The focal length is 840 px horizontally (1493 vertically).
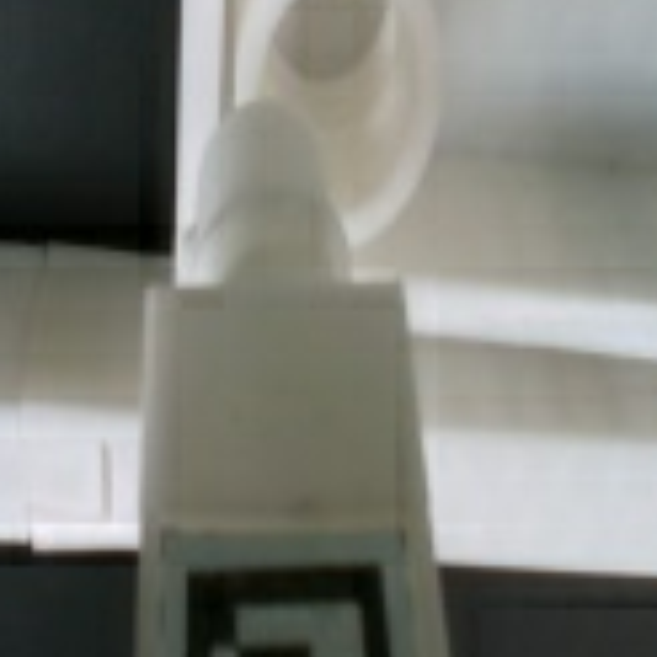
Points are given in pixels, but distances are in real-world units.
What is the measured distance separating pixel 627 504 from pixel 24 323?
12.1cm

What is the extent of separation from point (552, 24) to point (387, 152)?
0.04m

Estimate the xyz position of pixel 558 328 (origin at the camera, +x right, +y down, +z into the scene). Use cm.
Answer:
(4.0, 0.0, 15.5)

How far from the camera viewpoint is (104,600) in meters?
0.21

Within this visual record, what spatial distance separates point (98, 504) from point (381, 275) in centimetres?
6.1

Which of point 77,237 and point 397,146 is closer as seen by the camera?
point 397,146

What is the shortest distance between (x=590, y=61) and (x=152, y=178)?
0.09 meters

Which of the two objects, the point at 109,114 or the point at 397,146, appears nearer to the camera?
the point at 397,146

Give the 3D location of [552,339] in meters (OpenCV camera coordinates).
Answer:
(0.039, 0.001, 0.155)

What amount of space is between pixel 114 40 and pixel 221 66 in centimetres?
3.9

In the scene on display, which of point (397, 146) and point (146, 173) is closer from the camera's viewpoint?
point (397, 146)

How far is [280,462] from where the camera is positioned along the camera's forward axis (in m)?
0.08

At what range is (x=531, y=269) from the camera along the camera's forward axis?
0.516 ft

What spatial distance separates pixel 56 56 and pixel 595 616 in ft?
0.52

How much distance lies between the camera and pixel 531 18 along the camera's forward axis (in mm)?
162

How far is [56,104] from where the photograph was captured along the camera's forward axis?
0.16 m

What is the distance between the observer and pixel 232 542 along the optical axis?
0.251 feet

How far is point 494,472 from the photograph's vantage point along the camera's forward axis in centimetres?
16.8

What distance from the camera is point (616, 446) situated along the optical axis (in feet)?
0.55

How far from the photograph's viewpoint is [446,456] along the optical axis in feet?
0.54

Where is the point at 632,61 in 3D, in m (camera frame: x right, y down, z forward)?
(0.057, -0.028, 0.168)
